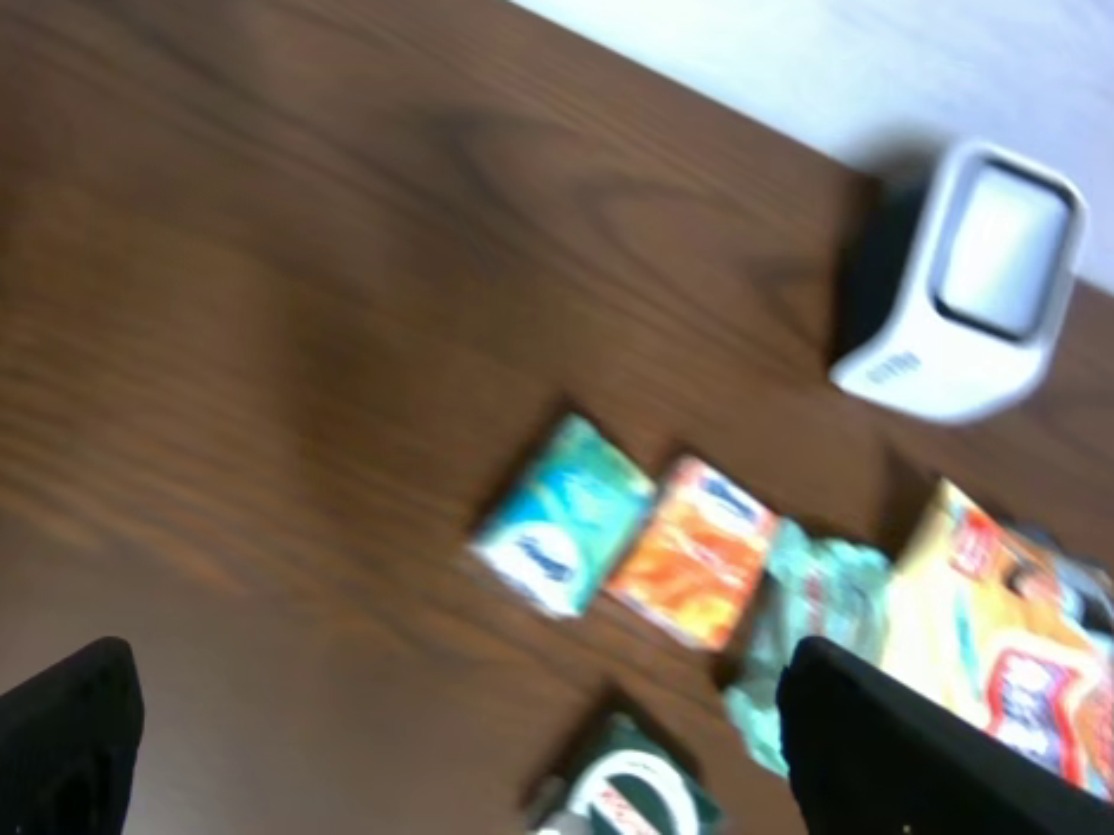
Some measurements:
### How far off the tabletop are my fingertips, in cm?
The drop is 24.2 cm.

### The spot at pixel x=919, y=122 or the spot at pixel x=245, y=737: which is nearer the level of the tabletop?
It's the spot at pixel x=245, y=737.

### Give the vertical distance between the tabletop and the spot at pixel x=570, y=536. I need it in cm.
Its height is 3.1 cm.

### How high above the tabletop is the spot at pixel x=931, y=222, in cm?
Its height is 7.4 cm.

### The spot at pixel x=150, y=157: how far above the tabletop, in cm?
Its height is 0.0 cm.

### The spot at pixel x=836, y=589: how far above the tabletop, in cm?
It's 3.8 cm up.

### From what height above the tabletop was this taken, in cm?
The camera is at 33.9 cm.

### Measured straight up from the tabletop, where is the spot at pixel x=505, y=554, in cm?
Its height is 2.7 cm.

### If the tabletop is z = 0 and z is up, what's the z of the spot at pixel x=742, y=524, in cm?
It's 3.1 cm up.

